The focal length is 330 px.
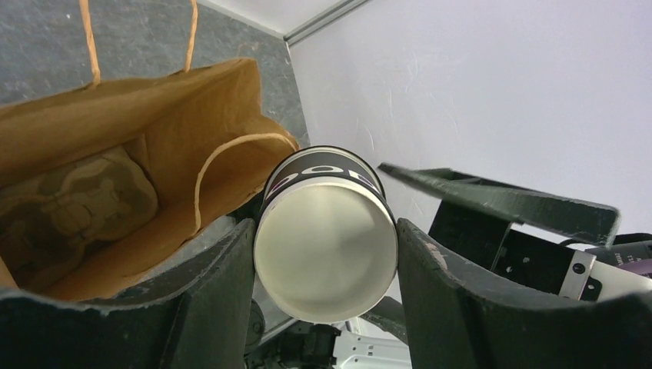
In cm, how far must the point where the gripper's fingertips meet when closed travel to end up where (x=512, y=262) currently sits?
13.6

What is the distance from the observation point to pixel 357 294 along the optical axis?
13.6 centimetres

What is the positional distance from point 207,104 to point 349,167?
0.280 meters

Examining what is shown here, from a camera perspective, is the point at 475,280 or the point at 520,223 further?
the point at 520,223

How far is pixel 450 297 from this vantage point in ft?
0.264

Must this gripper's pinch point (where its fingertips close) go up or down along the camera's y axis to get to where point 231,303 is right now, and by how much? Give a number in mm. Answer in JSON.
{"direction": "down", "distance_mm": 18}

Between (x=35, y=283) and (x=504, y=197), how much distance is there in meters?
0.500

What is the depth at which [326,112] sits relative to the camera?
37.20 inches

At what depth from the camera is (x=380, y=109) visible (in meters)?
0.858

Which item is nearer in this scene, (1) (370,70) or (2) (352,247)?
(2) (352,247)

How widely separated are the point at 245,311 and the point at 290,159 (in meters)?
0.073

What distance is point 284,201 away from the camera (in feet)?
0.412

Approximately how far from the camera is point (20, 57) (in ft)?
1.413

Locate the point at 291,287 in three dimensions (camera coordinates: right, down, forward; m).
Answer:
(-0.016, 0.041, 0.133)

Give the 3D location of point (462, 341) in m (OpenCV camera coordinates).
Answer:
(0.029, 0.035, 0.074)

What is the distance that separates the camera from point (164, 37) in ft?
2.018

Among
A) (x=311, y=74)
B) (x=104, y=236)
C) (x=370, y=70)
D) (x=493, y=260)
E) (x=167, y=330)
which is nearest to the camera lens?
(x=167, y=330)

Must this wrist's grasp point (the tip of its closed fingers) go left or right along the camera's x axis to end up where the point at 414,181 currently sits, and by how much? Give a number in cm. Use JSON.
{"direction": "right", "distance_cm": 4.8}

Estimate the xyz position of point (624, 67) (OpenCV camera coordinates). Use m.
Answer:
(0.533, -0.215, 0.598)

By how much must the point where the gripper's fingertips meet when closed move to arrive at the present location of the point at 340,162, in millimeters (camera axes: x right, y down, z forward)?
(6, -29, 2)

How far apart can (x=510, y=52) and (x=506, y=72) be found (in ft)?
0.133

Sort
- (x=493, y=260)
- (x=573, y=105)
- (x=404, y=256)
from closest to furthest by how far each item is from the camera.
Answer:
(x=404, y=256), (x=493, y=260), (x=573, y=105)

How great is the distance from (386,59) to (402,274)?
0.796 metres

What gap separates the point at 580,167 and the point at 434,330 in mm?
722

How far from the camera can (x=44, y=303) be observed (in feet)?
0.130

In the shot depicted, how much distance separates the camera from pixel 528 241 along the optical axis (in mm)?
209
